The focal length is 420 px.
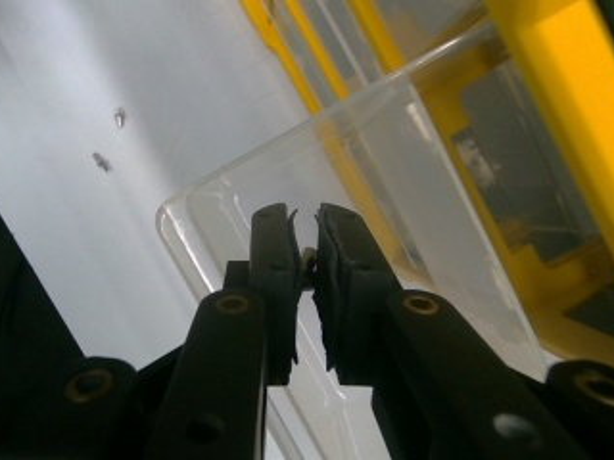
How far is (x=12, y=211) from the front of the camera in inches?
14.84

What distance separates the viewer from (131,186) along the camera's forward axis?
1.269ft

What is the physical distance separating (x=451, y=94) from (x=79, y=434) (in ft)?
0.637

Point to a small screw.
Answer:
[307,257]

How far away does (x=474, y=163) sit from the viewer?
0.661 ft

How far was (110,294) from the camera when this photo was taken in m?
0.393

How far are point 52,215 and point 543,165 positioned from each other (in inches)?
15.67

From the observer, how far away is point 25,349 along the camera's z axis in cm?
44.1

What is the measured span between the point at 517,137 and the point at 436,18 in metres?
0.076

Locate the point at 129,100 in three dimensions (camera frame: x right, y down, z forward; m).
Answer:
(-0.168, -0.123, 0.379)

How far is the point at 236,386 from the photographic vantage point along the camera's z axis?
0.056 meters

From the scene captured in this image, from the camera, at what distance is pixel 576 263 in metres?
0.205

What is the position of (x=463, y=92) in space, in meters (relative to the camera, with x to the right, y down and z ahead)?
(0.071, -0.063, 0.196)

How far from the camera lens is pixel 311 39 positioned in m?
0.274

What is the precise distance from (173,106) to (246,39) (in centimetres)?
9.3

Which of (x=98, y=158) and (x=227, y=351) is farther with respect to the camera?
(x=98, y=158)

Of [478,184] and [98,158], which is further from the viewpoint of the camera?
[98,158]

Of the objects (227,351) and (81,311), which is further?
(81,311)
